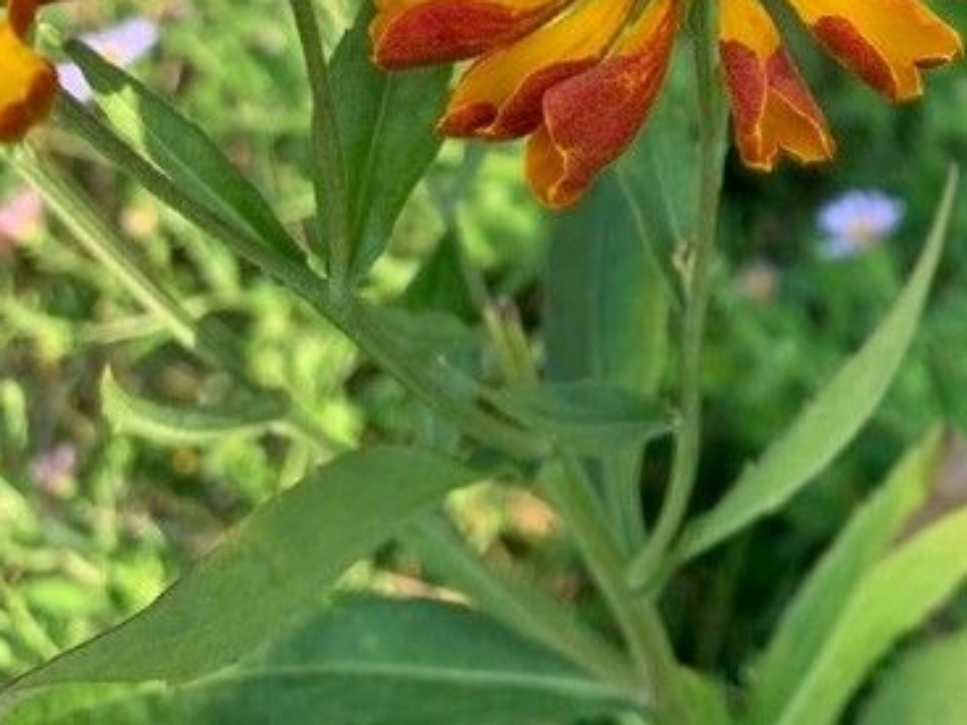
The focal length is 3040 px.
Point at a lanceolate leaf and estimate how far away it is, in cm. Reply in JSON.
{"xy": [264, 568], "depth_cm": 23.1}
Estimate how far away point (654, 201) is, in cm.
27.1
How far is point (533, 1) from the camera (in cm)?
23.8
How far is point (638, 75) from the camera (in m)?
0.228
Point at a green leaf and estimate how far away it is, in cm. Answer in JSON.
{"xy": [362, 676], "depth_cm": 27.2}
